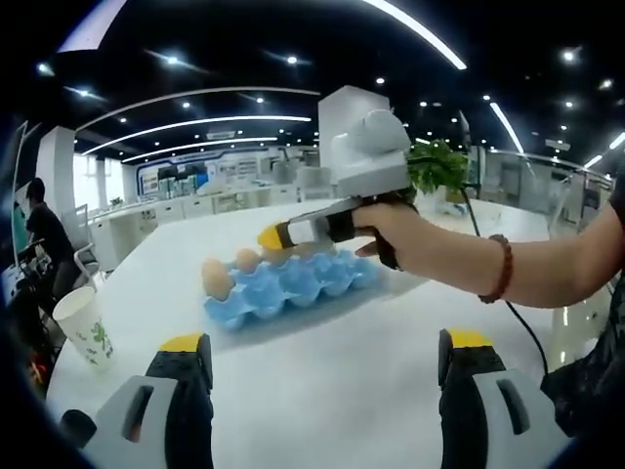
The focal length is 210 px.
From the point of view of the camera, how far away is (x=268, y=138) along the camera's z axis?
5.41m

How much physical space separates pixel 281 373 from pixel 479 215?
1.07 meters

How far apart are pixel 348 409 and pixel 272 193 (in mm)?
2799

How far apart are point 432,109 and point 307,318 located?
17.481 ft

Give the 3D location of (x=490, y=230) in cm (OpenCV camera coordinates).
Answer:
(61.7, -2.9, 56.7)

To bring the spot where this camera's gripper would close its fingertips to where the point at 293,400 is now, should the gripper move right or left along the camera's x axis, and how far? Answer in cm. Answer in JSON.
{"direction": "left", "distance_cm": 2.0}

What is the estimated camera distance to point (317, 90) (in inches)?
137.33

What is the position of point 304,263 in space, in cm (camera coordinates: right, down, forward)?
(-2.4, 3.7, 30.1)

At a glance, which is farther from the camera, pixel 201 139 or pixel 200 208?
pixel 201 139

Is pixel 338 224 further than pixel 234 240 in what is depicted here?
No

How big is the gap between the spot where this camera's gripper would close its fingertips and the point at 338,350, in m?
0.09

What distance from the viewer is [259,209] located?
1.01 metres

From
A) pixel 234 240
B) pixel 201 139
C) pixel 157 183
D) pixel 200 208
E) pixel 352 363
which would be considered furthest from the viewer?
pixel 201 139

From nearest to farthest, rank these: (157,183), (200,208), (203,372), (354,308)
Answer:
(203,372)
(354,308)
(200,208)
(157,183)

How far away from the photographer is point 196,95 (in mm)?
2852

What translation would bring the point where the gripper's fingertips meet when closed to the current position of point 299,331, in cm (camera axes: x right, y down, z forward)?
(-2.1, 5.4, 8.9)

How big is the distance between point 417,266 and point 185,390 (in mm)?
187

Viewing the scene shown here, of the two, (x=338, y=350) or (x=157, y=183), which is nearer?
(x=338, y=350)

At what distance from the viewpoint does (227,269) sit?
275 millimetres

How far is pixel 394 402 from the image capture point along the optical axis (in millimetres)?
120

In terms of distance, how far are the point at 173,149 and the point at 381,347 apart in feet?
21.91

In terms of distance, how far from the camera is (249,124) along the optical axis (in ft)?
15.98

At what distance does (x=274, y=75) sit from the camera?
2821 mm

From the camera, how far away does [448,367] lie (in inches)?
2.60

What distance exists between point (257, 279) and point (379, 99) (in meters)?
4.21

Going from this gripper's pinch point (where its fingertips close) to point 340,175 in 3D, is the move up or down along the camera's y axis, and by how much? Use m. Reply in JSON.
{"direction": "up", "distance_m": 0.108}

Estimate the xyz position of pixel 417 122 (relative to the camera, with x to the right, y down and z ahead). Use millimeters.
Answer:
(2400, -2870, 4171)
